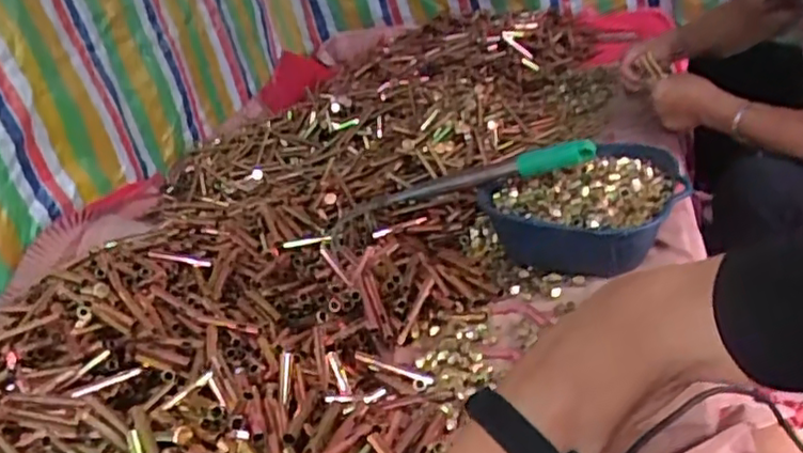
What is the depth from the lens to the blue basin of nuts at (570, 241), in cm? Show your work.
Edges: (502, 245), (689, 181)
True size across the view: about 24.1 cm
Size in pixels = sqrt((689 - 502)^2 + (245 - 181)^2) = 198 px
Focal length: about 680 px
Depth = focal length * true size / size in pixels = 680 * 24.1 / 198 = 82.8 cm
